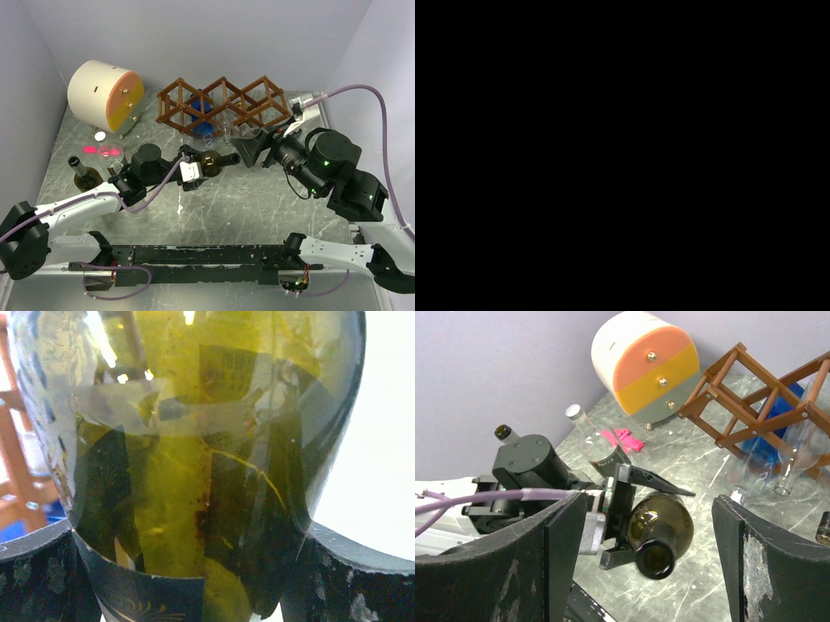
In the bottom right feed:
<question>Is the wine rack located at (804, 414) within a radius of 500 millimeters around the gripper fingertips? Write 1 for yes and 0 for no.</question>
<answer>1</answer>
